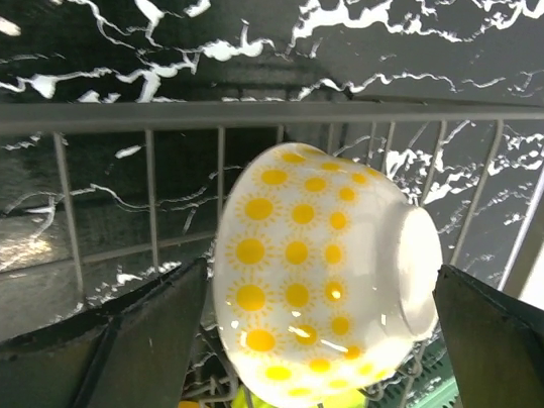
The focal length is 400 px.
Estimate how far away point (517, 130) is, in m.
0.36
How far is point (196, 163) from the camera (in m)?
0.20
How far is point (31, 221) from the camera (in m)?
0.16
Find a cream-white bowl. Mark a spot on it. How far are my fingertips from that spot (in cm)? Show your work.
Where the fingertips would meet: pixel (315, 255), depth ≈ 14.9 cm
Cream-white bowl: pixel (328, 263), depth ≈ 13.6 cm
Forward = object depth - fingertip depth = 13.6 - 14.9 = -1.3 cm
Right of the fingertips ≈ 0.5 cm
Down from the fingertips ≈ 0.1 cm
Total distance = sqrt(forward^2 + right^2 + down^2) = sqrt((-1.3)^2 + 0.5^2 + 0.1^2) = 1.4 cm
